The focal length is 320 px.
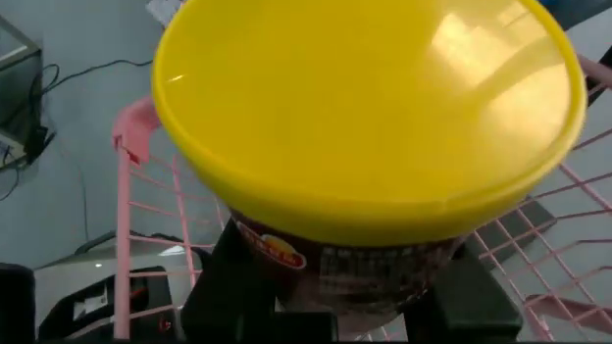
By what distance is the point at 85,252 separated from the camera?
791 mm

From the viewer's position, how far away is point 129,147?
25.6 centimetres

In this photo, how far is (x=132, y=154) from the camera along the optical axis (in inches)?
10.13

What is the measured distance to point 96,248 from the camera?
799 mm
